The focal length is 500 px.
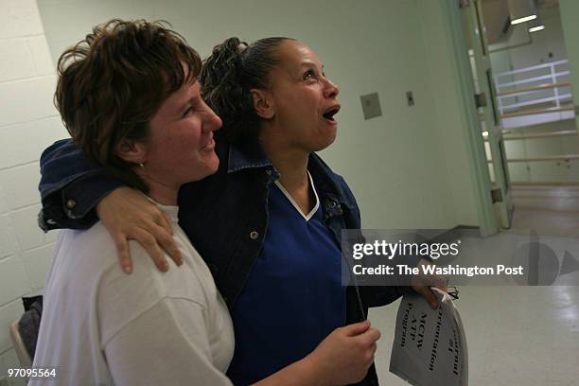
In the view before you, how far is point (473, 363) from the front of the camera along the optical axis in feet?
8.29

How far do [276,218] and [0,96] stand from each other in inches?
67.7

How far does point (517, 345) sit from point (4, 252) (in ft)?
8.38

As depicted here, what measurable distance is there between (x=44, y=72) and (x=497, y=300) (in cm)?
291

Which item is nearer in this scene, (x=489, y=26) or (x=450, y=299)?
(x=450, y=299)

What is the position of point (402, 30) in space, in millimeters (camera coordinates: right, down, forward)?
(913, -1310, 4008)

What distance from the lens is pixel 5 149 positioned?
7.31 feet

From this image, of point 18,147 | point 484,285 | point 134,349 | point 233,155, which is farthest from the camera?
point 484,285

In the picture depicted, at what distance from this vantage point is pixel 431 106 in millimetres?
4230

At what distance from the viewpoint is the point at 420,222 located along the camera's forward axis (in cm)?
414

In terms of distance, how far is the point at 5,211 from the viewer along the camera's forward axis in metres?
2.22

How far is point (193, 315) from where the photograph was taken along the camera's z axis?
81cm

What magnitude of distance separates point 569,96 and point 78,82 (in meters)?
8.44

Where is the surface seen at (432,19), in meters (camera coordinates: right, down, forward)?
(1.17, -1.41, 4.04)

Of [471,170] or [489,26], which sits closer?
[471,170]

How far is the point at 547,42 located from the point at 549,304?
270 inches

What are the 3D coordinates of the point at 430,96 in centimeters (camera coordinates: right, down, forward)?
(120, -83, 423)

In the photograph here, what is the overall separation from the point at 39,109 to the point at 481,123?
3.32 metres

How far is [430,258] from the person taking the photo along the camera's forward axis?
1388 millimetres

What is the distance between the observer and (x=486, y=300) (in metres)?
3.21

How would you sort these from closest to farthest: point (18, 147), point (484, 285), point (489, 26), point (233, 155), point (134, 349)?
point (134, 349)
point (233, 155)
point (18, 147)
point (484, 285)
point (489, 26)

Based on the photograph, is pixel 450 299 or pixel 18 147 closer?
pixel 450 299

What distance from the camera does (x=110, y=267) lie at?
2.58 feet
